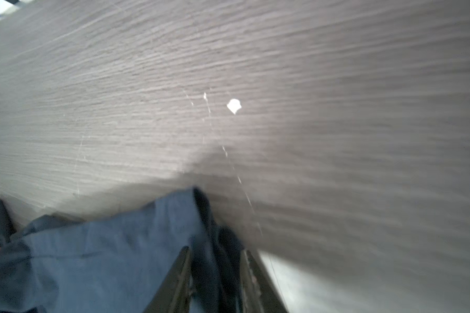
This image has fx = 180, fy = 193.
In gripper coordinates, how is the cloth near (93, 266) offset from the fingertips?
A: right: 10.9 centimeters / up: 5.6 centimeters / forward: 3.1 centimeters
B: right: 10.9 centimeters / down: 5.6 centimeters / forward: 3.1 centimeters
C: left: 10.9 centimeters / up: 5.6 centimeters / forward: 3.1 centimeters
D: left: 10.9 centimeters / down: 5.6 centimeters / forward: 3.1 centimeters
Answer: D: left: 10.9 centimeters / down: 5.6 centimeters / forward: 3.1 centimeters
